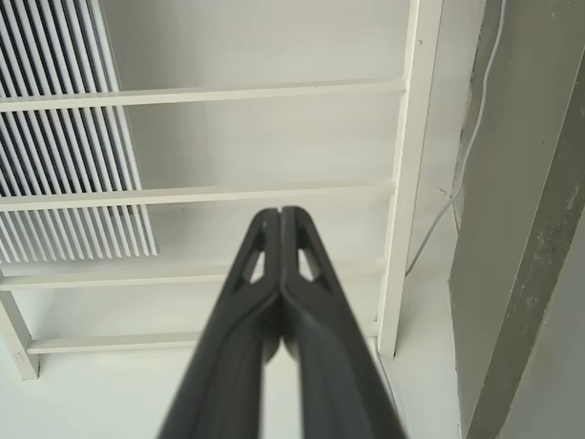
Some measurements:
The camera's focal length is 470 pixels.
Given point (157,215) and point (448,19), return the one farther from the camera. Point (157,215)
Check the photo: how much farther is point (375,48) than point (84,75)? 171mm
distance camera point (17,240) 1003mm
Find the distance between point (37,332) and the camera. 1064mm
